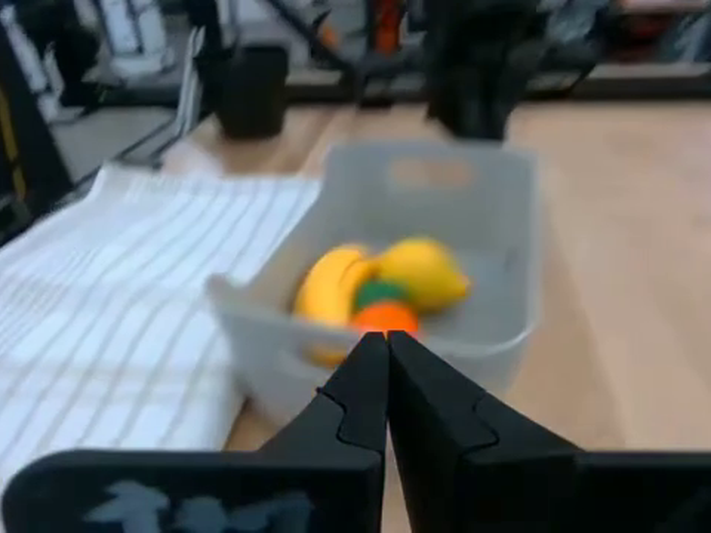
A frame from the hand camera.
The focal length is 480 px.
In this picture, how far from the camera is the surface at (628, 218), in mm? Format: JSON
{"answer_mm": 378}
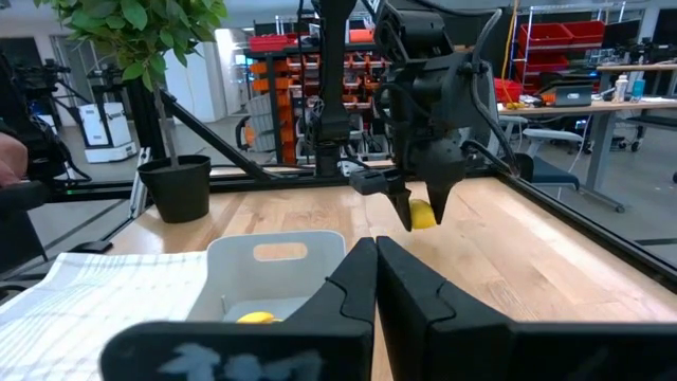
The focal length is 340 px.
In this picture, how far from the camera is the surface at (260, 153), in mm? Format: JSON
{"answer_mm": 2730}
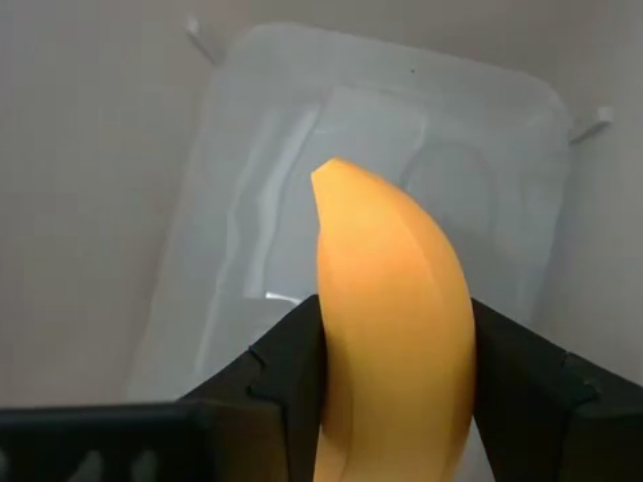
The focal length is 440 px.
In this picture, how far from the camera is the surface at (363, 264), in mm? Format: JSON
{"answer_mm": 90}
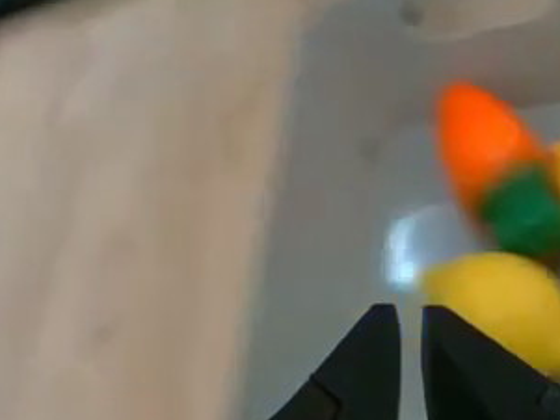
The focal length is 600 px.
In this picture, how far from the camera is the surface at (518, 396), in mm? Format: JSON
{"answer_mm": 67}
